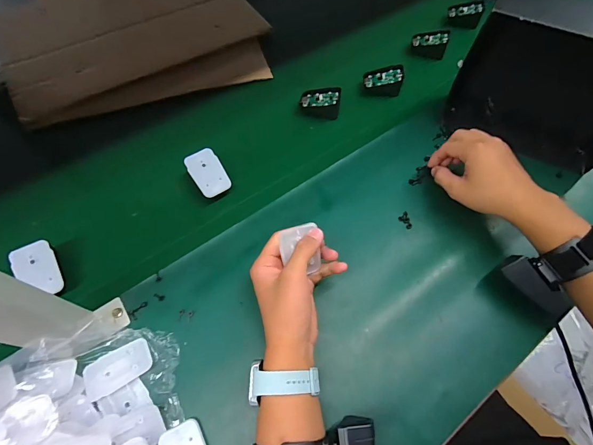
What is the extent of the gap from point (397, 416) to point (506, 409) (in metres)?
0.247

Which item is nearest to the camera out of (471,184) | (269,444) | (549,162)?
(269,444)

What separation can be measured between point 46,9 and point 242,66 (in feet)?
1.578

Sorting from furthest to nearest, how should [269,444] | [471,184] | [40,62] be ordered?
1. [40,62]
2. [471,184]
3. [269,444]

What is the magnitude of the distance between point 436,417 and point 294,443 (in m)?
0.169

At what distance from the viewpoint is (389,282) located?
416 millimetres

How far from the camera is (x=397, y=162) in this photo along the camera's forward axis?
50.9 cm

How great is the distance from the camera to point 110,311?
39.9 cm

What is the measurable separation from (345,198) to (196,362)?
289 millimetres

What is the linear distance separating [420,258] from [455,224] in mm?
80

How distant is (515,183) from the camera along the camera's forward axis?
38.2 cm

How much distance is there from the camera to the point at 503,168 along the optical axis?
15.15 inches

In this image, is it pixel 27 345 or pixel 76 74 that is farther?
pixel 76 74

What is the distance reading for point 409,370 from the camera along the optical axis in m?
0.369

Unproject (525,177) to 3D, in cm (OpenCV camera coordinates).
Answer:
(27.6, -5.4, 39.0)

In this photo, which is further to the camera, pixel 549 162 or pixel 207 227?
pixel 549 162

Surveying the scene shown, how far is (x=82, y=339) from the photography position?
0.349m

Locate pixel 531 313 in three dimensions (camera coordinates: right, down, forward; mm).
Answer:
(269, 104, 369)

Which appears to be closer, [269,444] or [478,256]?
[269,444]

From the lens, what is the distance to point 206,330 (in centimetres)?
38.9

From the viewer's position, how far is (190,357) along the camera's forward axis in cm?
37.5

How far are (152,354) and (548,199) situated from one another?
483 mm

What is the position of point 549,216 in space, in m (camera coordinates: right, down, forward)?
(0.282, -0.006, 0.360)
